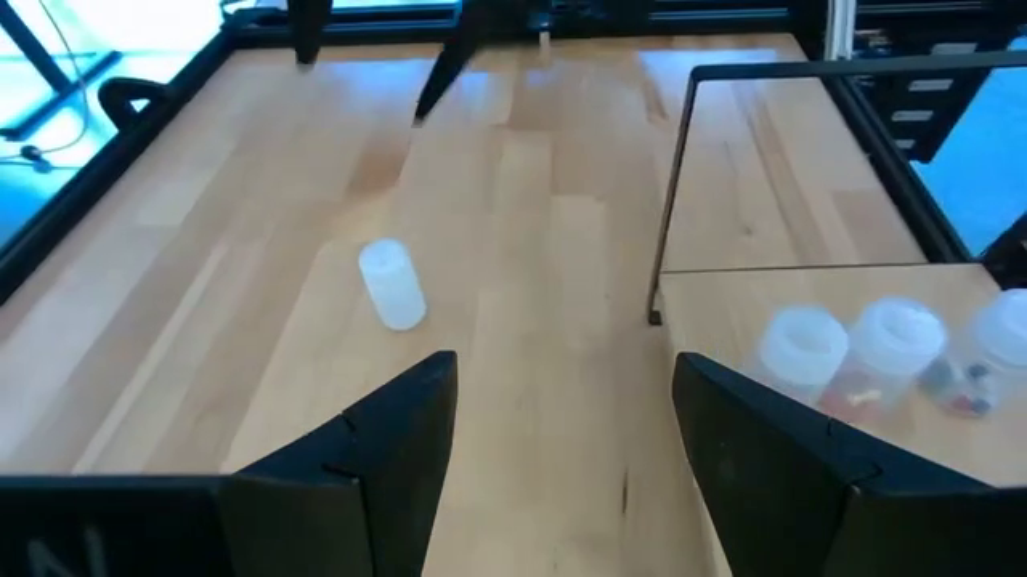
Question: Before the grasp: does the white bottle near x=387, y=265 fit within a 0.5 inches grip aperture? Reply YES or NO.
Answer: NO

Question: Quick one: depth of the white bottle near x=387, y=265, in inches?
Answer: 13.0

